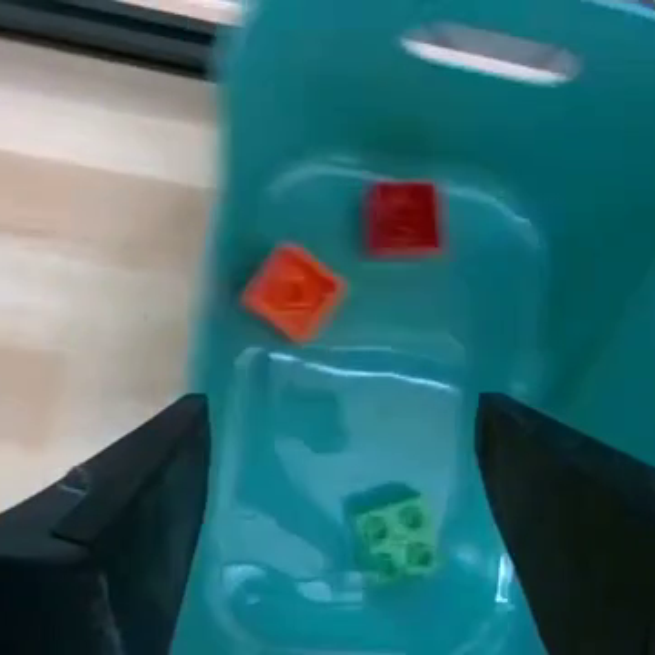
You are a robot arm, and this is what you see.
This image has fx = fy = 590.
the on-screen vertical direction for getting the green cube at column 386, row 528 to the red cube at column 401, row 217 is up
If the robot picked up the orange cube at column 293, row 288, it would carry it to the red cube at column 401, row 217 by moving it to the right in the frame.
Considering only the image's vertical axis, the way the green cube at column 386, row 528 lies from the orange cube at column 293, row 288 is down.
